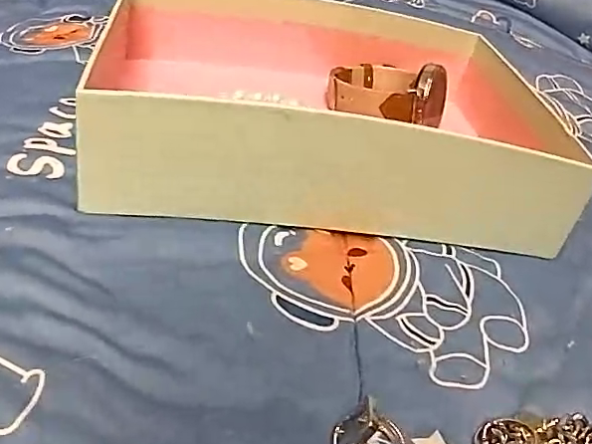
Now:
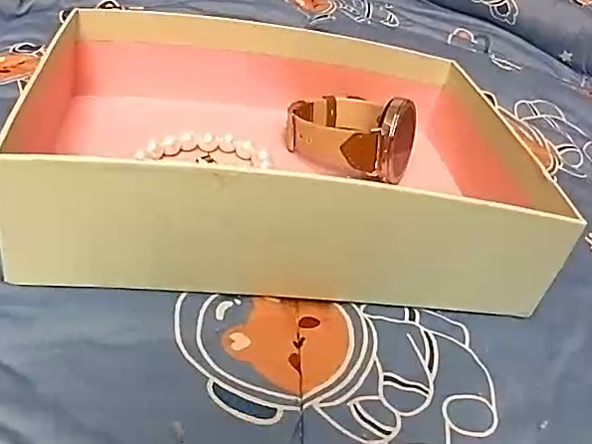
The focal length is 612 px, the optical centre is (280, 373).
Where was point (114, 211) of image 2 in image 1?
[188, 144]
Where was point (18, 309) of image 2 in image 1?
[94, 232]
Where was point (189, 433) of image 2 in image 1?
[258, 335]
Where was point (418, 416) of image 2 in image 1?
[458, 331]
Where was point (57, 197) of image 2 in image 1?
[136, 130]
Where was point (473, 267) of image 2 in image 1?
[503, 207]
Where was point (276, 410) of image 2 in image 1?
[333, 320]
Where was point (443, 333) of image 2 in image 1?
[477, 267]
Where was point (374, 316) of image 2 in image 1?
[415, 249]
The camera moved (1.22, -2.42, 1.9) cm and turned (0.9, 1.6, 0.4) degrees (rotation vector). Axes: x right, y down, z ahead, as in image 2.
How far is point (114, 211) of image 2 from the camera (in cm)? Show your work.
In image 1: (188, 144)
Lens distortion: too large to triangulate
Depth by eye ≈ 16.9 cm
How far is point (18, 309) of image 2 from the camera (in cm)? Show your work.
In image 1: (94, 232)
Lens distortion: too large to triangulate
Depth by eye ≈ 17.6 cm
